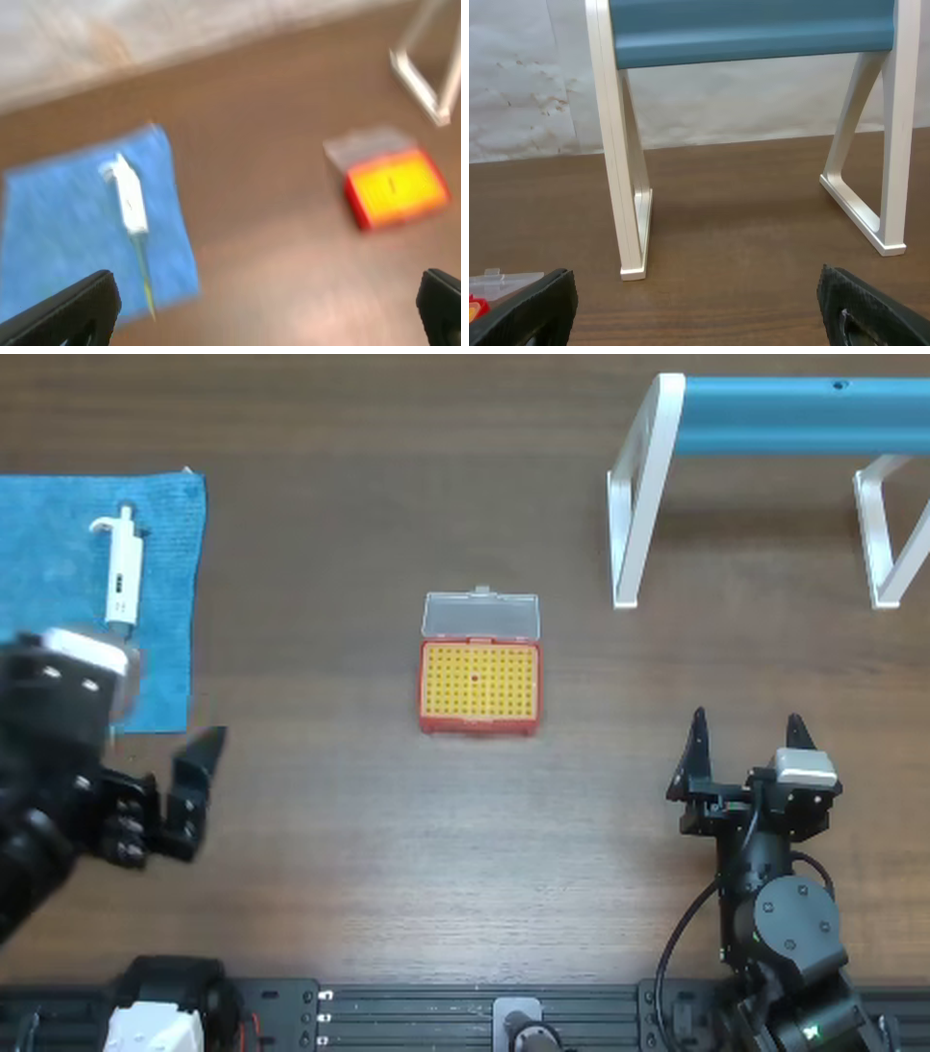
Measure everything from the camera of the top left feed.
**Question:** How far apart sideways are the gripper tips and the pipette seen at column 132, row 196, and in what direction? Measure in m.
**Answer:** Left: 0.222 m.

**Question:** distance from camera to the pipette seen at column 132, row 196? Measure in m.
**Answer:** 0.483 m.

